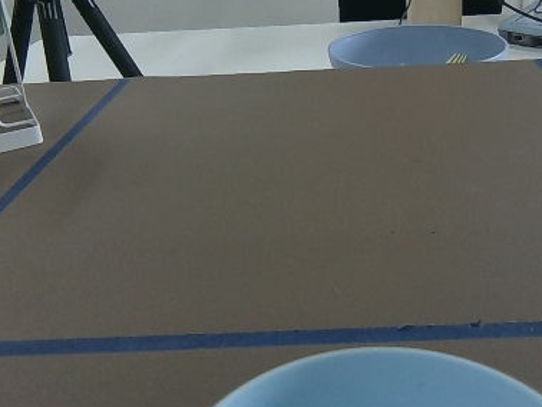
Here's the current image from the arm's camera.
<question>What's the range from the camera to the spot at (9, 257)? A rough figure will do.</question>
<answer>15 in</answer>
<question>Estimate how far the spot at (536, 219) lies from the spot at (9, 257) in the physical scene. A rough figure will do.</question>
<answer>11 in</answer>
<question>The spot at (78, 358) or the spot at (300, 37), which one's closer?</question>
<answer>The spot at (78, 358)</answer>
